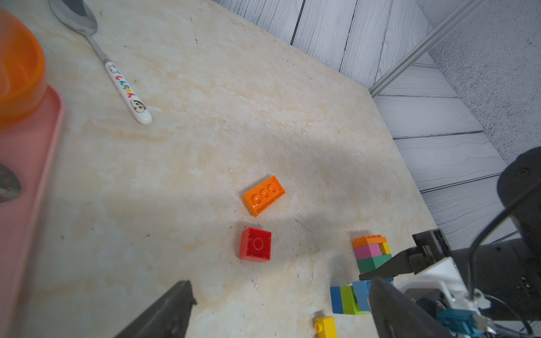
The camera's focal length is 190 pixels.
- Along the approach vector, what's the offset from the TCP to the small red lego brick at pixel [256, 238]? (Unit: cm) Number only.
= 10.5
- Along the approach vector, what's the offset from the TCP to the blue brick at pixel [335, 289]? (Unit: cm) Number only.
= 11.1
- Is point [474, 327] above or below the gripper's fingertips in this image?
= below
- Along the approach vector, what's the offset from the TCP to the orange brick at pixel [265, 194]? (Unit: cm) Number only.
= 16.9
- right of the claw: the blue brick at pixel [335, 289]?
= yes
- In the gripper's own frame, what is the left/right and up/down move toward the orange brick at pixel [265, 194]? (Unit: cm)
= left 1.6, down 5.2
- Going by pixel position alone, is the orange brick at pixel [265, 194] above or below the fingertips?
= above
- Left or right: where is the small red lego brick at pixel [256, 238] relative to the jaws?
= left
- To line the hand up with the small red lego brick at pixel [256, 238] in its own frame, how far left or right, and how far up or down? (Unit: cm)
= left 2.4, down 7.0
